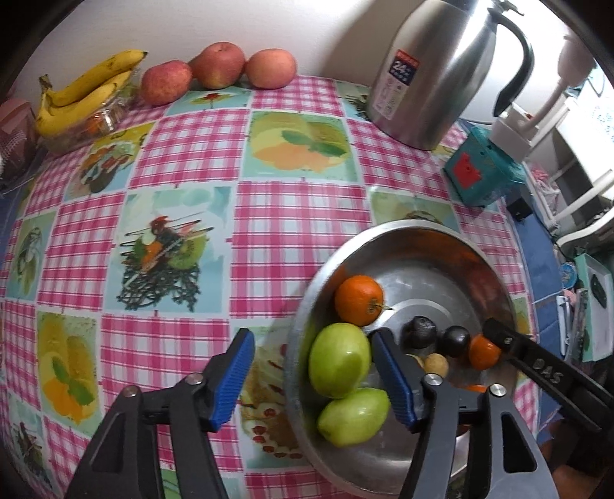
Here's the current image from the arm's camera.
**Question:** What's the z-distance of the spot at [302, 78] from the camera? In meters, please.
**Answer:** Somewhere near 0.286 m.

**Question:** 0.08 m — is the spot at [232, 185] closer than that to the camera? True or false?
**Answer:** false

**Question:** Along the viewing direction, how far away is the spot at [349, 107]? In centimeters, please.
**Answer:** Estimated at 27.4 cm.

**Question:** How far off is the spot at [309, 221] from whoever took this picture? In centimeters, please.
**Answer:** Maybe 19.7 cm.

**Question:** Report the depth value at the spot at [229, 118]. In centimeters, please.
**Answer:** Roughly 22.4 cm from the viewpoint.

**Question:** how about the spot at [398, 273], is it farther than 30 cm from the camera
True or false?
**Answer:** false

